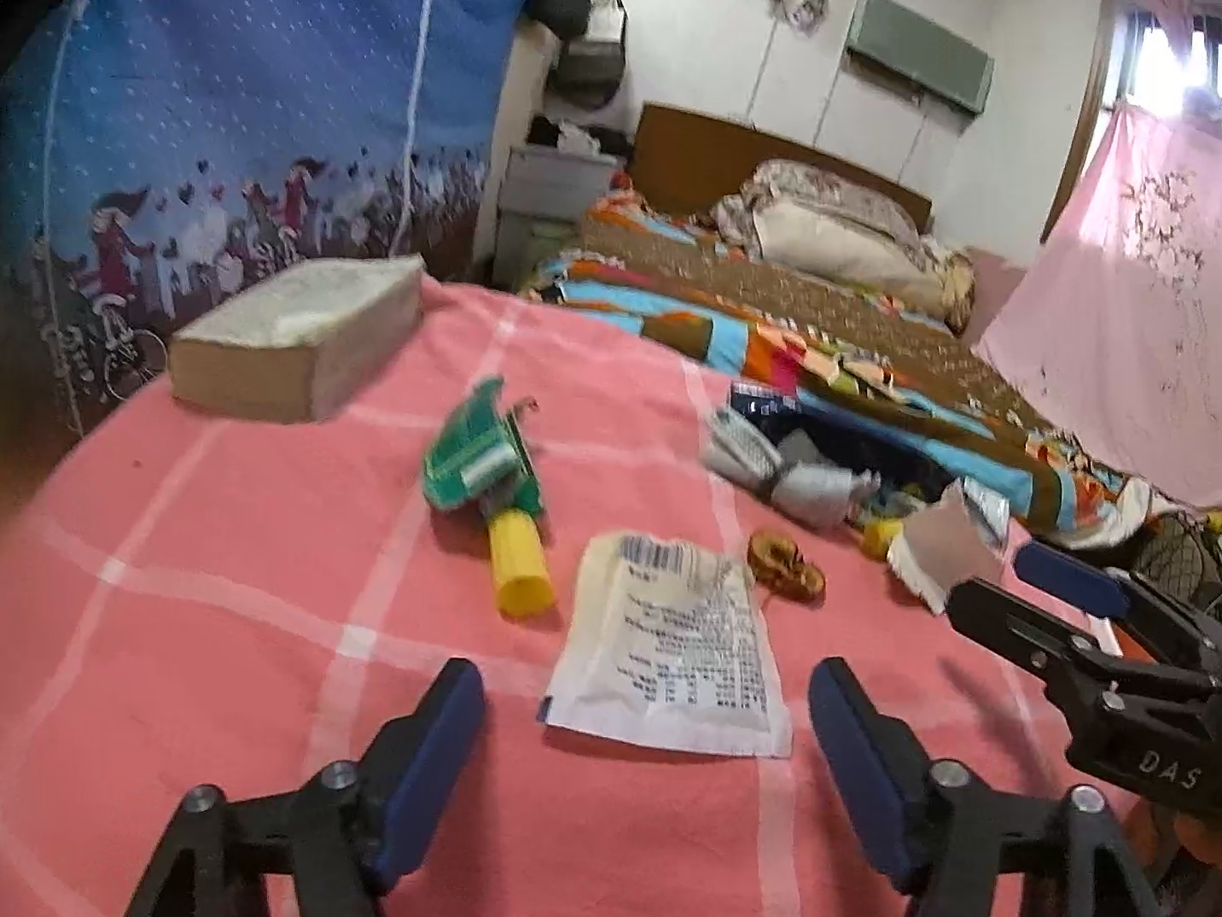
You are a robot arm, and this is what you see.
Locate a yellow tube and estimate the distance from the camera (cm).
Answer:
(x=520, y=566), 13.6 cm
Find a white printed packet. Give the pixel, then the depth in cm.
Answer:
(x=667, y=649), 13.4 cm
